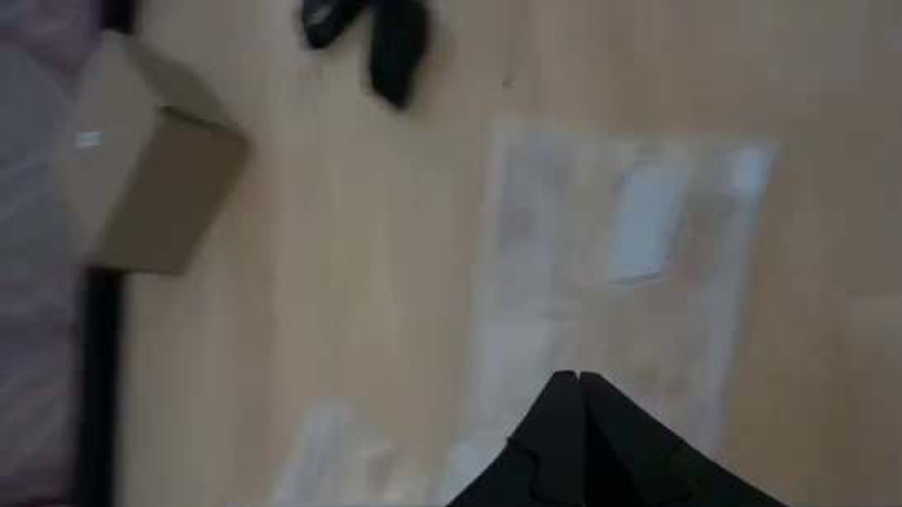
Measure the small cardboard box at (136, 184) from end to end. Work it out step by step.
Real size ≈ 13.5 cm
Edges: (104, 266), (184, 67)
Apparent size = √((184 - 104)² + (266 - 67)²) = 214 px
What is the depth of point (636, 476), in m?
0.065
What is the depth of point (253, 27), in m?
0.333
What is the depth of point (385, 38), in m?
0.251
